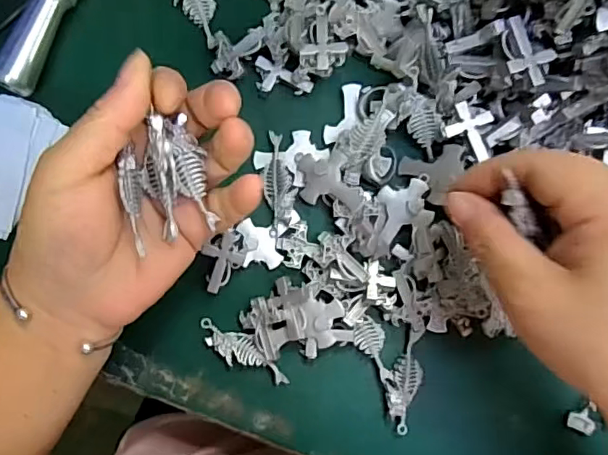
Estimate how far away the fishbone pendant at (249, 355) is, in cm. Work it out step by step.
Edge pixels: (200, 321), (287, 384)
Real span ~ 6.0 cm
Span in the image = sqrt((287 - 200)**2 + (384 - 321)**2) = 107 px
Focal length ~ 540 px
Distance = focal length * real span / span in the image = 540 * 6.0 / 107 = 30.3 cm
